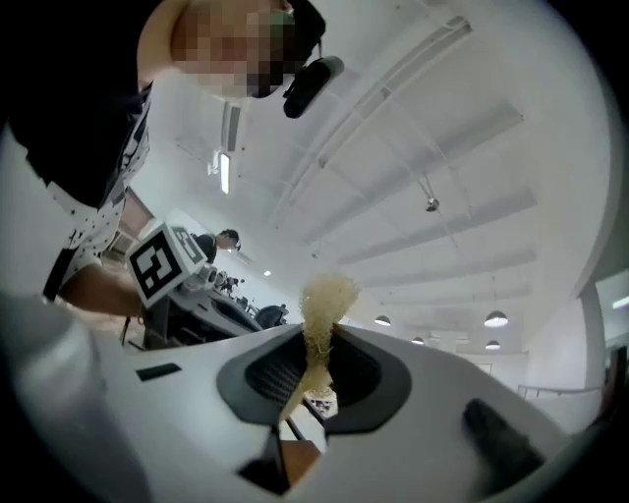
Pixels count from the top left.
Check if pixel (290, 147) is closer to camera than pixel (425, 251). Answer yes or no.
Yes.
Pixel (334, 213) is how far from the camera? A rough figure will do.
12 feet.
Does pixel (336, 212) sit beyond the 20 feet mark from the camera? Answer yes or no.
No.
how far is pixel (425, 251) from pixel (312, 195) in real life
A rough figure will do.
11 feet.
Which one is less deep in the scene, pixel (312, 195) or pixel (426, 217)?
Pixel (426, 217).
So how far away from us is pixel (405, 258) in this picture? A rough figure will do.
13 feet.
